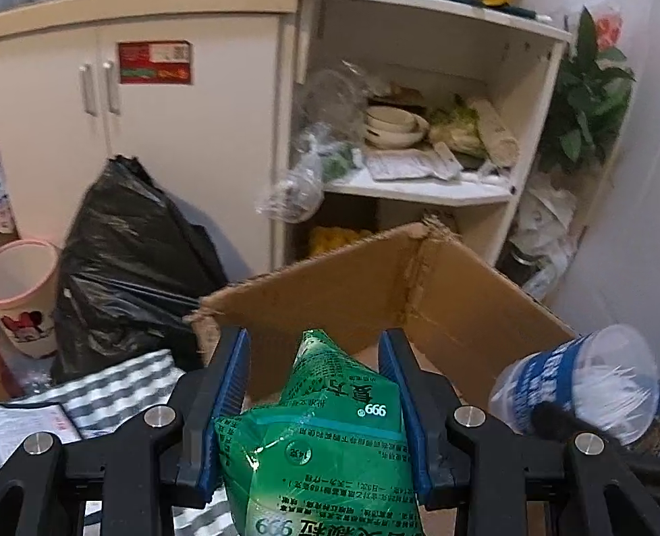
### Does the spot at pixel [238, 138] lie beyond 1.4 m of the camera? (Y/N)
N

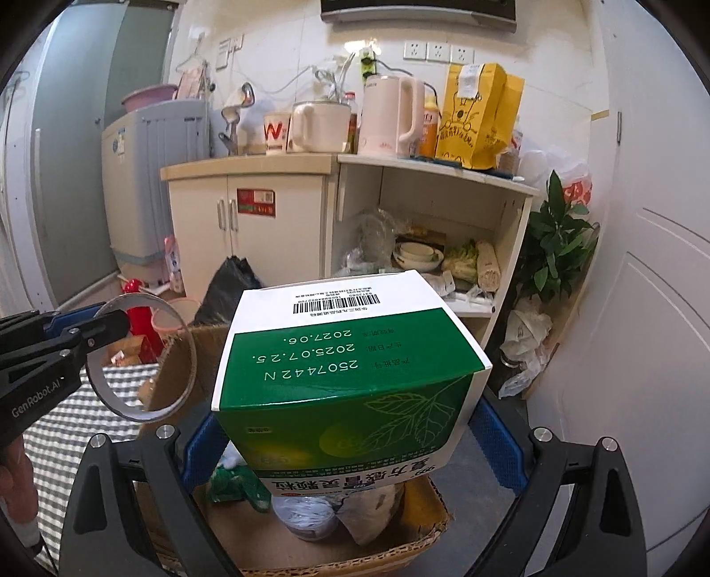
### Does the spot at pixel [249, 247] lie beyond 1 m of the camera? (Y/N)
N

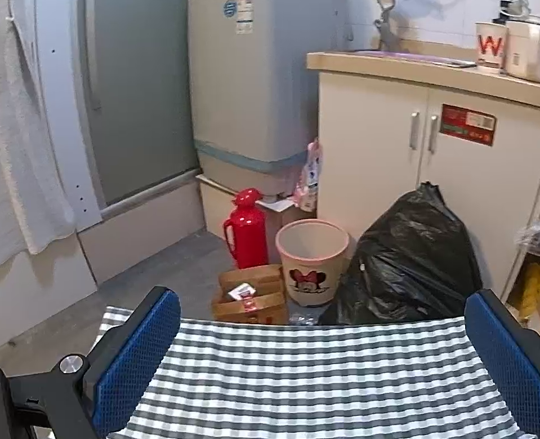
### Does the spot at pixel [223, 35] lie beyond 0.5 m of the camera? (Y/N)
Y

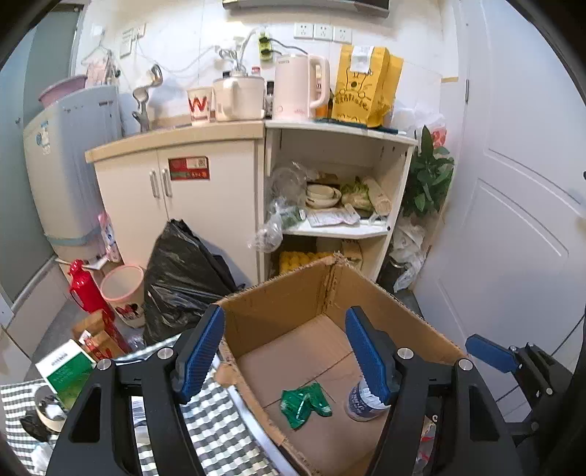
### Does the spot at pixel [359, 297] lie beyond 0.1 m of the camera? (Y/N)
Y

